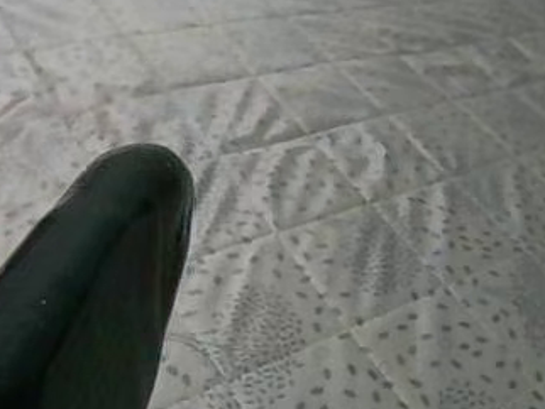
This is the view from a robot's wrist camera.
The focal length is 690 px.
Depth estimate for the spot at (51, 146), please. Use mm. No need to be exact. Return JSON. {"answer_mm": 592}
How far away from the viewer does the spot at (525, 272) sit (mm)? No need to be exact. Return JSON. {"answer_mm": 576}
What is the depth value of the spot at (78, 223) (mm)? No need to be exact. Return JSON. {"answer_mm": 79}
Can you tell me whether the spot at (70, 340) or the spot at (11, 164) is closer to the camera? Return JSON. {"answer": "spot at (70, 340)"}
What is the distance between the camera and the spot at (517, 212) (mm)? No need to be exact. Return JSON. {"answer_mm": 629}
